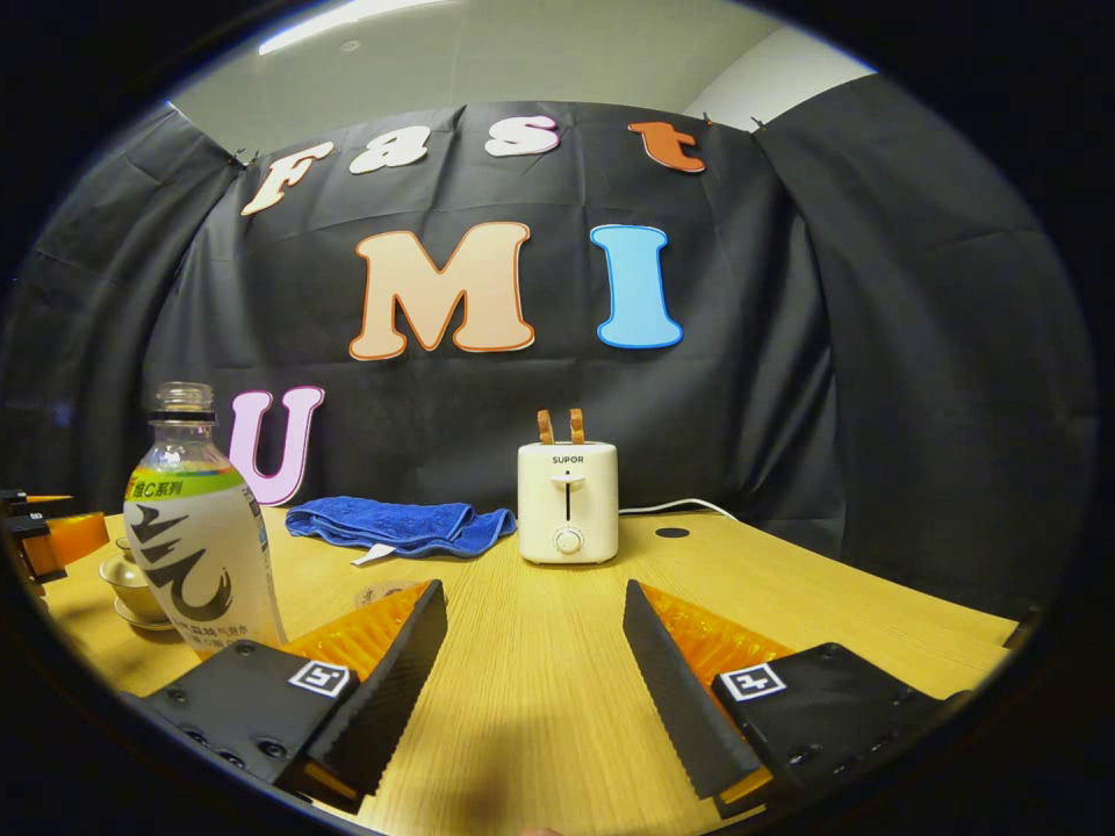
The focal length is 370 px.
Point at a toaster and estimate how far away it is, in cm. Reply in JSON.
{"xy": [568, 471], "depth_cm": 44.4}
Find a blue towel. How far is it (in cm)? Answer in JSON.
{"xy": [351, 520], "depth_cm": 52.4}
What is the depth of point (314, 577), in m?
0.35
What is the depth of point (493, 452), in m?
0.73
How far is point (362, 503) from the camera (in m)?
0.62
